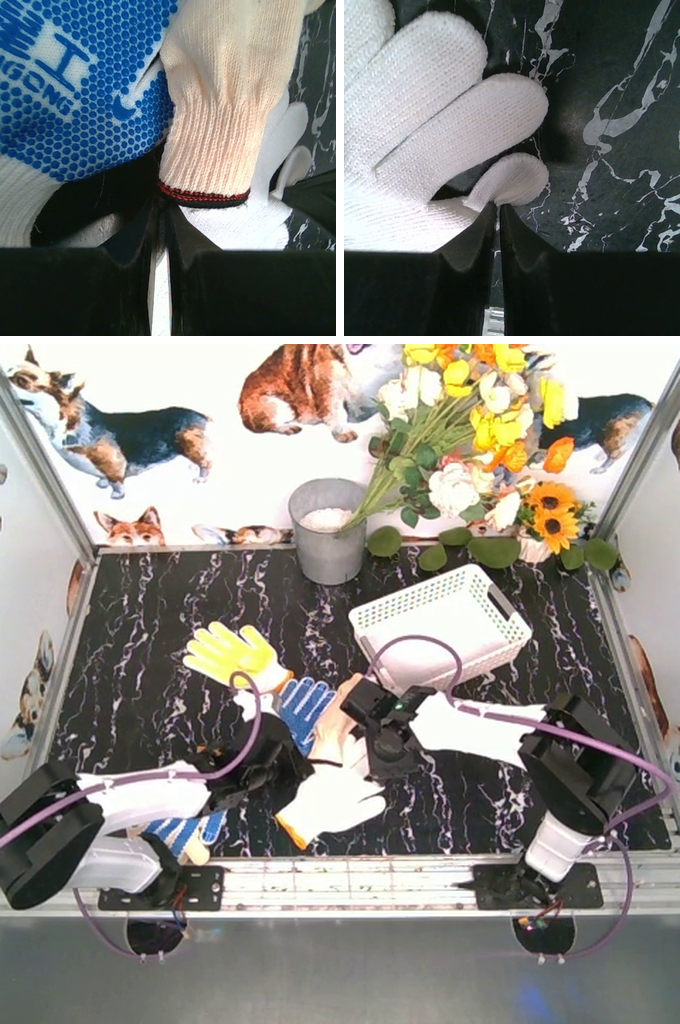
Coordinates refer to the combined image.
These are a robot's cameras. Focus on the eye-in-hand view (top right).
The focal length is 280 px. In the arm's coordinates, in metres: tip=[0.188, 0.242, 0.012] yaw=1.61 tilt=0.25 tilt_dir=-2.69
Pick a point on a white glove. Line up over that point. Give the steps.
White glove: at (513, 178)
Where the gripper would land: (499, 203)
Offset right in the image ≈ 0.008 m
Offset up in the image ≈ 0.024 m
Image right, in the arm's axes = (cos(yaw), sin(yaw)) = (cos(1.61), sin(1.61)) = (-0.039, 0.999)
Image up, in the arm's axes = (-sin(yaw), cos(yaw)) = (-0.999, -0.039)
Move = offset right × image right + offset up × image up = 0.008 × (-0.039, 0.999) + 0.024 × (-0.999, -0.039) = (-0.024, 0.007) m
Target = tip + move = (0.188, 0.242) + (-0.024, 0.007) = (0.164, 0.249) m
Length of the move = √((-0.024)² + 0.007²) = 0.025 m
Lined up before the move (within 0.02 m)? 0.025 ≥ 0.02, so no
